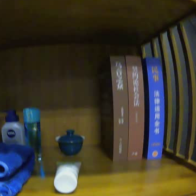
Which one is closer to the lens, the table at [145, 183] or the small dark lidded bowl at [70, 143], in this image? -> The table
I want the depth gap: how far behind the white tube at [67, 176] is the tall blue bottle at [31, 127]? -> 15.2 cm
What's the depth to the spot at [30, 148]? -> 32.0 cm
From the camera's point of view, is the spot at [143, 84] more than 80 cm away? -> Nope
Is the camera more than 20 cm away from the spot at [162, 127]? -> Yep
How far does the white tube at [67, 176] sit from the small dark lidded bowl at [70, 143]? -> 18.3 cm
Judge whether the spot at [85, 130] lies more than 40 cm away from the camera. -> Yep
